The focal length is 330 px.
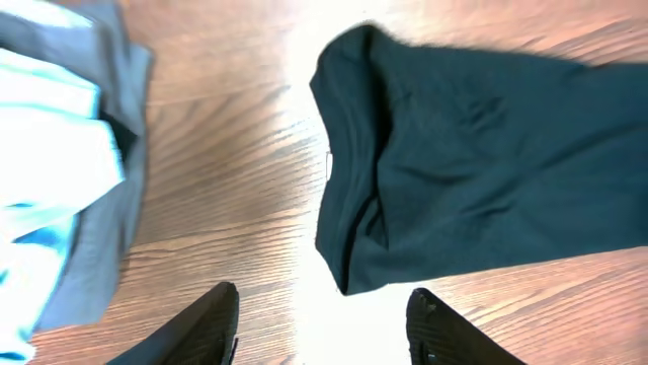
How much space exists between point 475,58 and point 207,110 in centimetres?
26.4

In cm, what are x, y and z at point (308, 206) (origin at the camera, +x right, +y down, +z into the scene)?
(-1.7, 2.3, 33.3)

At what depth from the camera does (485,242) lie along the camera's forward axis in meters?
0.356

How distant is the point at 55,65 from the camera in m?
0.208

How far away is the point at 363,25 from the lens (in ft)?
1.000

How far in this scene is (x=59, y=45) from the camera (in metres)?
0.221

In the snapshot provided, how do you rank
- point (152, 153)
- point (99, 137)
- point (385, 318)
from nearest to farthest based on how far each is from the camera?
1. point (99, 137)
2. point (152, 153)
3. point (385, 318)

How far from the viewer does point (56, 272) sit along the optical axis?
242mm

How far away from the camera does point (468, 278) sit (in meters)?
0.374

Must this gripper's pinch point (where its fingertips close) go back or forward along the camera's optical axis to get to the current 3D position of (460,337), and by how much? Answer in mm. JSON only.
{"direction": "back", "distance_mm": 31}

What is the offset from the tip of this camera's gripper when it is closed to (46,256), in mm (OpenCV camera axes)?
(-183, 14, 119)

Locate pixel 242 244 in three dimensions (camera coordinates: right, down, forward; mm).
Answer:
(-84, 62, 333)

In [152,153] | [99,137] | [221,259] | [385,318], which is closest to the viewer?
[99,137]

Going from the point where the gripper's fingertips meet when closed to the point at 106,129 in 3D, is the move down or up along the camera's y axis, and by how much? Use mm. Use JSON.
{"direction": "up", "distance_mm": 69}

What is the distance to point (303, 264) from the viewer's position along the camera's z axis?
34.5cm

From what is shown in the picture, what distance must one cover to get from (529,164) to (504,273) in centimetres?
12.8

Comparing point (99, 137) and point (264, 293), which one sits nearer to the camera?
point (99, 137)

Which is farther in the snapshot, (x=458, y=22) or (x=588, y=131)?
(x=588, y=131)

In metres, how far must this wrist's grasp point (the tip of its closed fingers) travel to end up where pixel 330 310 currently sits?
0.285

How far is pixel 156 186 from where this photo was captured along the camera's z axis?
310 mm

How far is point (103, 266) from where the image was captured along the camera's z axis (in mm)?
274

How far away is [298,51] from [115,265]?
0.249 meters

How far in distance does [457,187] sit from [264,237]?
0.206 meters

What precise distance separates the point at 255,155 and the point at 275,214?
0.062 metres

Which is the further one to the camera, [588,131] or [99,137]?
[588,131]

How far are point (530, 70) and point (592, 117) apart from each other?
9.1 centimetres

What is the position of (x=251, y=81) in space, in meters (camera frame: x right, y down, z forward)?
(-0.068, -0.094, 0.303)
